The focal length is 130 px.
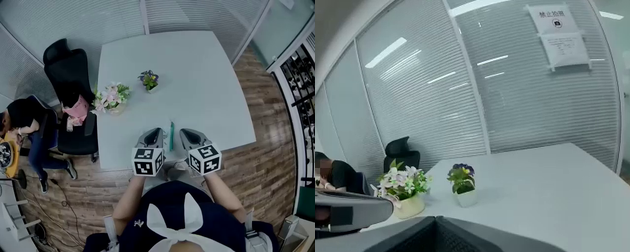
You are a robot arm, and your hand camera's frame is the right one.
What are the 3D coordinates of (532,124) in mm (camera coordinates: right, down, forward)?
(411, -15, 912)

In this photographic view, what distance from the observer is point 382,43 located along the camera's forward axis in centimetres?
101.2

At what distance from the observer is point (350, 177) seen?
0.761 metres

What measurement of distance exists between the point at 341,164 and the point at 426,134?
900mm

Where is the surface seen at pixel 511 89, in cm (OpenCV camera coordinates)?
(26.7, -24.9, 91.2)

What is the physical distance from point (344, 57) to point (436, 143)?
173.0 cm

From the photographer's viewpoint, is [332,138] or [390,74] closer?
[390,74]

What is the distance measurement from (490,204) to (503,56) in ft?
2.955

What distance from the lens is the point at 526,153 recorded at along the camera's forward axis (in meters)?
0.840

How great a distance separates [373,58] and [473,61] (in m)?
1.034

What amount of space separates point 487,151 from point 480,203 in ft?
1.846

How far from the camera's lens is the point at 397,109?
108.2cm

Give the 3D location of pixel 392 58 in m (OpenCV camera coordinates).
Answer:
(-0.684, -0.673, 1.016)

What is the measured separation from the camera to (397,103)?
107.0cm

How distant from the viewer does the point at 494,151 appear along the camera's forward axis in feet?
3.210

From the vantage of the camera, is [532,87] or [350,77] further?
[350,77]

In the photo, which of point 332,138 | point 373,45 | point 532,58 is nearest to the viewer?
point 532,58

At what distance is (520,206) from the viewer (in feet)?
1.222

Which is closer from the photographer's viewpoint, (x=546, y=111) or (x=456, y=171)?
(x=456, y=171)

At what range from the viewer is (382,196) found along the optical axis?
1.078 ft

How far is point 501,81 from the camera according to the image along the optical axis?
0.916 meters

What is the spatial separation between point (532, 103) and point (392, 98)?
3.795 ft

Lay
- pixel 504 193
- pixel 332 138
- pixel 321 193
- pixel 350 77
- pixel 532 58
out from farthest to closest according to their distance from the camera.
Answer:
pixel 332 138, pixel 350 77, pixel 532 58, pixel 504 193, pixel 321 193
